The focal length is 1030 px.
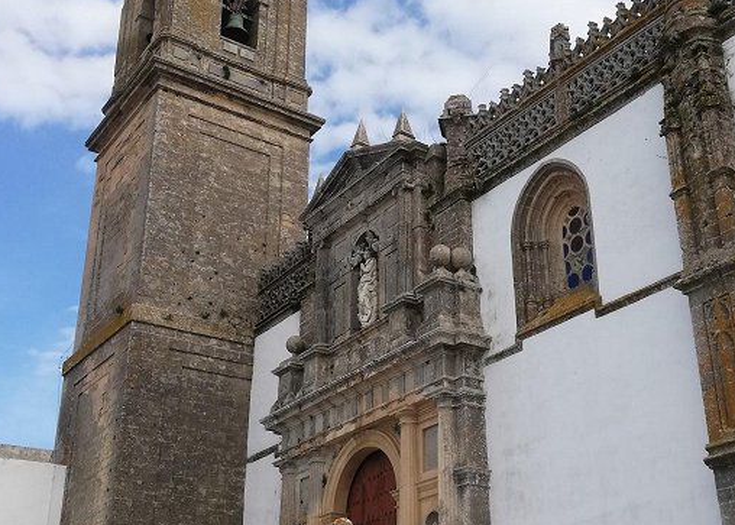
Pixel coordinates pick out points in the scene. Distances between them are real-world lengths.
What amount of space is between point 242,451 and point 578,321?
25.6 ft

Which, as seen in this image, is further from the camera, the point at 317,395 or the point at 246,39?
the point at 246,39

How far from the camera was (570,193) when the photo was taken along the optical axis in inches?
498

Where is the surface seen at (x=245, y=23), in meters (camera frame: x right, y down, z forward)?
(-2.43, -4.75, 20.80)

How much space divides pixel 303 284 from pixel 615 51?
7.02 metres

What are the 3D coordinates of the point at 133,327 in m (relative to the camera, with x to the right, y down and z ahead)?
(-3.78, 1.06, 16.87)

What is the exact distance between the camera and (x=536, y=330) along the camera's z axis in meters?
12.0

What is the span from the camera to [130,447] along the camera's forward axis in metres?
16.1

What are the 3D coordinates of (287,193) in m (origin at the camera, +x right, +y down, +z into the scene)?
(-1.51, -1.30, 19.52)

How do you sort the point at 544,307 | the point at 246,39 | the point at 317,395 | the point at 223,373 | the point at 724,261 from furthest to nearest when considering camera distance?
the point at 246,39, the point at 223,373, the point at 317,395, the point at 544,307, the point at 724,261

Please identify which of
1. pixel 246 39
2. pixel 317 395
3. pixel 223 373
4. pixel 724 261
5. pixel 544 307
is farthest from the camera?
pixel 246 39

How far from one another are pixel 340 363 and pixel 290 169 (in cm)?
602

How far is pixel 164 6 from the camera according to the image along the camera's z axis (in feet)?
64.8

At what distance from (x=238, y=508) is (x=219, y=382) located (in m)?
2.13

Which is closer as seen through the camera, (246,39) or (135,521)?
(135,521)

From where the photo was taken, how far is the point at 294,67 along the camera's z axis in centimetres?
2066

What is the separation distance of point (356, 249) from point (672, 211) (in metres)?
5.75

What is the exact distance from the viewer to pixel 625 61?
11816 millimetres

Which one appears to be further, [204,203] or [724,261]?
[204,203]

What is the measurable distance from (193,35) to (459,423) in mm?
10310

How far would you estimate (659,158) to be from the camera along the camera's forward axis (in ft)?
35.8

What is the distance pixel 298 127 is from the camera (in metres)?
20.1

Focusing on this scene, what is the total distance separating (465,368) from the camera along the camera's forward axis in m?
12.6
